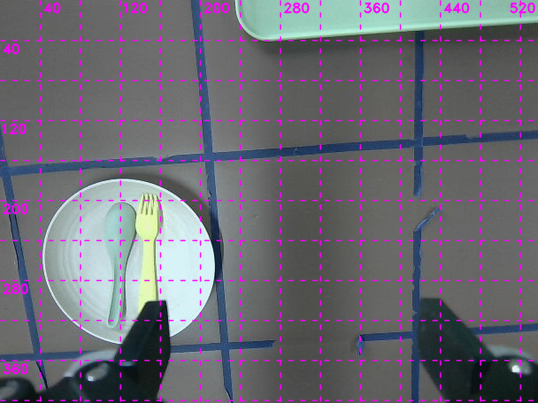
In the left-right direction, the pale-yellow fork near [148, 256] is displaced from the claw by 15.2 cm left.
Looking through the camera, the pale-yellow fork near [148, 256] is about 48.4 cm away.
